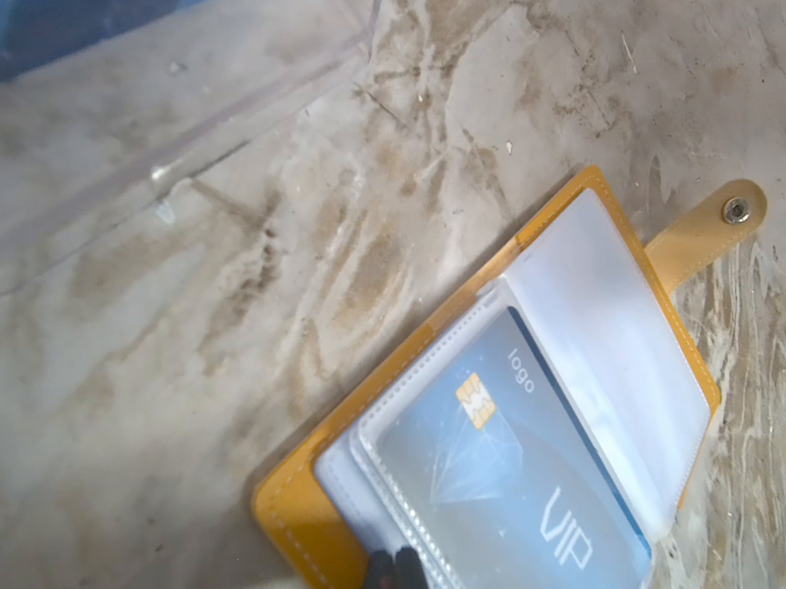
what's the forward distance to the blue credit card at pixel (488, 456) from the fingertips along the approach axis
=> About 2.3 cm.
For alignment with the blue credit card at pixel (488, 456), would you move the gripper left or right?
=> Right.
